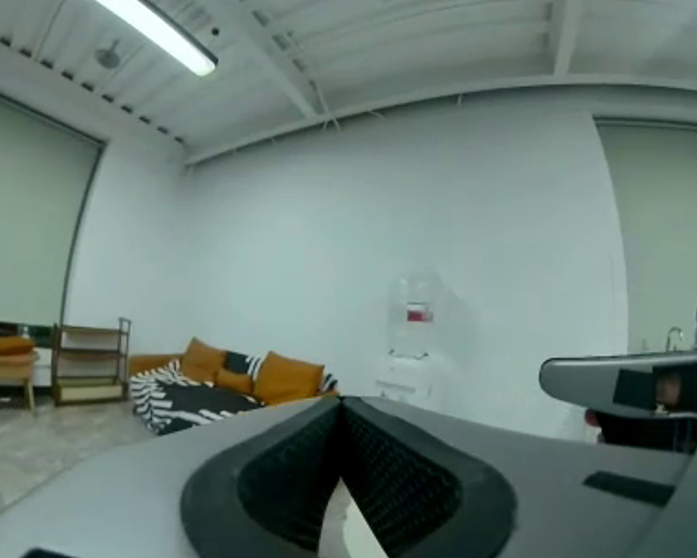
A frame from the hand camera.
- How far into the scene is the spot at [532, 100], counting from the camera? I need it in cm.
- 151 cm.
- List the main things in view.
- Sofa, cushions, patterned throw, water dispenser, wooden shelf, ceiling light, blinds, gripper
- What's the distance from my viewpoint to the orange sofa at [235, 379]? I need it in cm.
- 193 cm.
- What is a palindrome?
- A palindrome is a word or phrase that reads the same forwards and backwards.
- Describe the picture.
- A gripper is seen up close in a white-walled room with a cushioned sofa, a wooden shelf unit and a water dispenser against the far wall.
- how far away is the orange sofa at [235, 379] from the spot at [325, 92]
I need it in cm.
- 238 cm.
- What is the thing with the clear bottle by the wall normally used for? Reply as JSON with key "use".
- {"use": "dispensing drinking water"}
